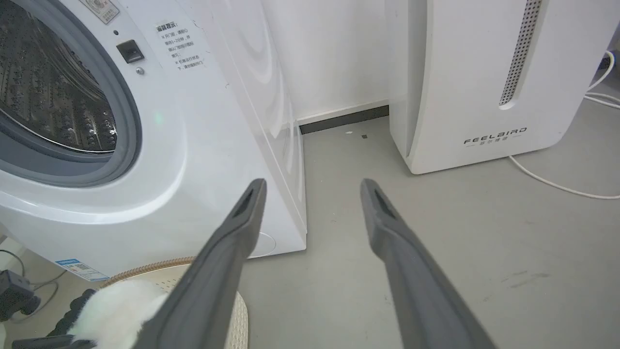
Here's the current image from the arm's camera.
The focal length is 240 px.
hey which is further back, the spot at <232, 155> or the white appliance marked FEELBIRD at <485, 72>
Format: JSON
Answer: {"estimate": "white appliance marked FEELBIRD at <485, 72>"}
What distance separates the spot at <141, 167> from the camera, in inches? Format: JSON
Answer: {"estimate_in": 15.1}
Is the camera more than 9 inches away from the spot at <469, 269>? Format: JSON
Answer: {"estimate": true}
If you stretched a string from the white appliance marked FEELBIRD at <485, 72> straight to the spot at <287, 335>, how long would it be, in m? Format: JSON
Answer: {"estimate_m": 0.616}
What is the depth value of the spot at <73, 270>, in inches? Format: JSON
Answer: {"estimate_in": 22.6}
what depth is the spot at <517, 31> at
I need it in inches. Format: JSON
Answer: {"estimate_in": 14.9}
